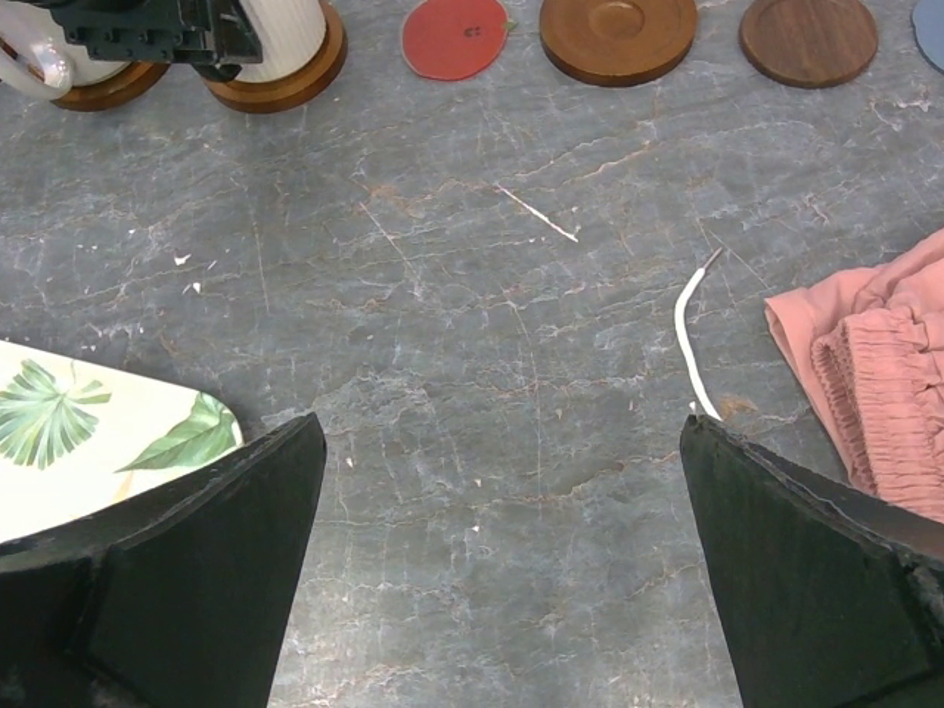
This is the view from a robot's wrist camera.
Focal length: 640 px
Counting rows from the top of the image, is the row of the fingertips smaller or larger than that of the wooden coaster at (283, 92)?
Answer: larger
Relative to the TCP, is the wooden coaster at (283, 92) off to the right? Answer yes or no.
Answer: no
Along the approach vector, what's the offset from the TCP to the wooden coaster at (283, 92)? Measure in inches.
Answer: 13.4
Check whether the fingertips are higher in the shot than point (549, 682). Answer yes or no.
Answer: yes
